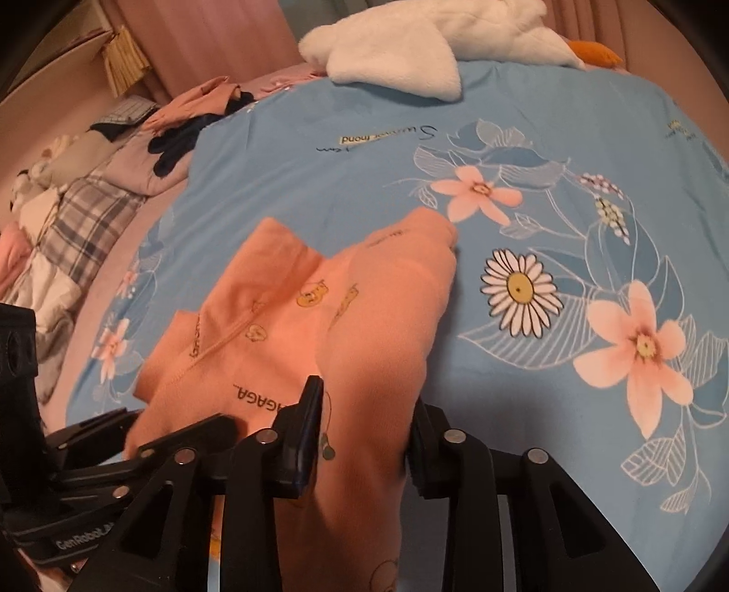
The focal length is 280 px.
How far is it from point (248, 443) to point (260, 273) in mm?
120

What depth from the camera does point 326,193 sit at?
0.299 meters

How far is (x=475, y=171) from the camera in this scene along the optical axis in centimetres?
24.5

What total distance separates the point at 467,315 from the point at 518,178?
0.164m

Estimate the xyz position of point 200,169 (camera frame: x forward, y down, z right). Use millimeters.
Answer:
(497, -324, -366)

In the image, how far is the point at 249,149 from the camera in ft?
1.488

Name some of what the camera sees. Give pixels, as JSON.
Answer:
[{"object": "white fluffy plush toy", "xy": [410, 46]}]

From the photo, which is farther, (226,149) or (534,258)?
(226,149)

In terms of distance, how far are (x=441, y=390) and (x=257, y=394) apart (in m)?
0.103

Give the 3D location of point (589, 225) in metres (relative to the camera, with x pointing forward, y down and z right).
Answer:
(0.169, -0.073, 0.188)

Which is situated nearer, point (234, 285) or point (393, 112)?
point (234, 285)

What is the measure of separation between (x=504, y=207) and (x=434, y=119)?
227 millimetres

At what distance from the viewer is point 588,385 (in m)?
0.122

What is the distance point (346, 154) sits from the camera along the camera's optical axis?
0.339 metres

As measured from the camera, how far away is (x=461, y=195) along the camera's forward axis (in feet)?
0.769

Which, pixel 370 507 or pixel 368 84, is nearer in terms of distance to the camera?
pixel 370 507

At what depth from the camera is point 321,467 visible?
0.266 ft

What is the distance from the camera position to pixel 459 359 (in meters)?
0.161
